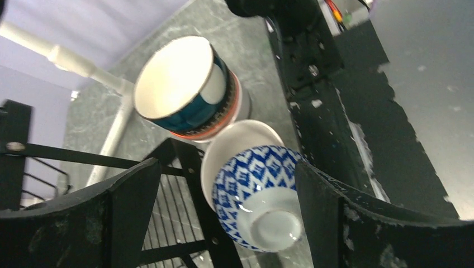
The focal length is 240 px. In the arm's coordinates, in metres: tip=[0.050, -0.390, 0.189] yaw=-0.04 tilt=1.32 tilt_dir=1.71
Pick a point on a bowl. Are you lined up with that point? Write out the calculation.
Bowl: pixel (254, 190)
Going straight down, the gripper lands at: (280, 183)
Gap right in the image ≈ -0.022 m
Gap up in the image ≈ -0.005 m
Image right, in the arm's axes = (cos(yaw), sin(yaw)) = (cos(-0.04), sin(-0.04)) = (0.999, -0.040)
Image up, in the arm's axes = (-sin(yaw), cos(yaw)) = (0.040, 0.999)
Move = gap right * image right + gap up * image up = -0.022 * (0.999, -0.040) + (-0.005) * (0.040, 0.999) = (-0.022, -0.004) m
Target = tip + move = (0.050, -0.390) + (-0.022, -0.004) = (0.028, -0.394) m
Distance to move = sqrt((-0.022)^2 + (-0.004)^2) = 0.022 m
Lined up (within 0.02 m)? 0.022 >= 0.02, so no
